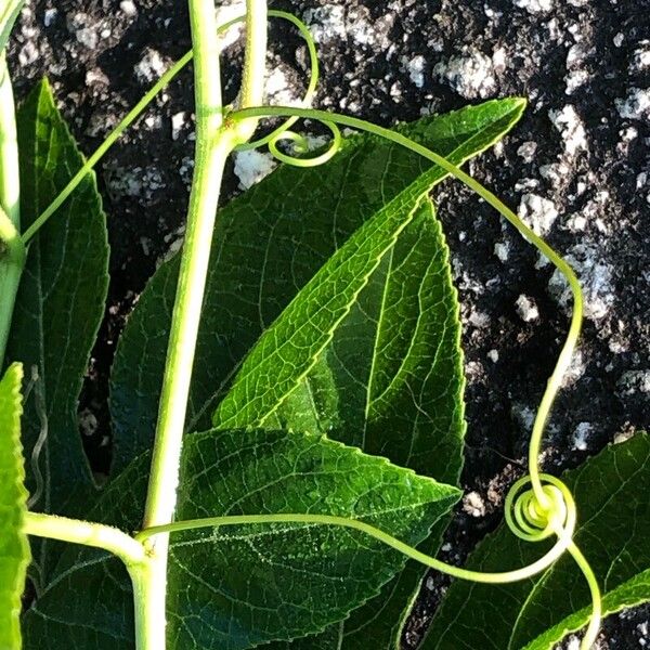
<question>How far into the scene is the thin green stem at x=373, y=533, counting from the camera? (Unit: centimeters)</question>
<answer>26.2 centimeters</answer>
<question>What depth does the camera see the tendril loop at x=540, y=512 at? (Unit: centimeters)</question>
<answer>27.4 centimeters</answer>
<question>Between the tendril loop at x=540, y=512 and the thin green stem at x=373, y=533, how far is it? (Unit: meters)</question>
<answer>0.033 meters</answer>
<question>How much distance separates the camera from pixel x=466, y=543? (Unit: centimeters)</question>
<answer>30.8 centimeters</answer>
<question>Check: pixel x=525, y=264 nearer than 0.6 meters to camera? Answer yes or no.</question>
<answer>yes</answer>
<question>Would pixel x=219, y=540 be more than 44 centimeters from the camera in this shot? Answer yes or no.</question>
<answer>no</answer>
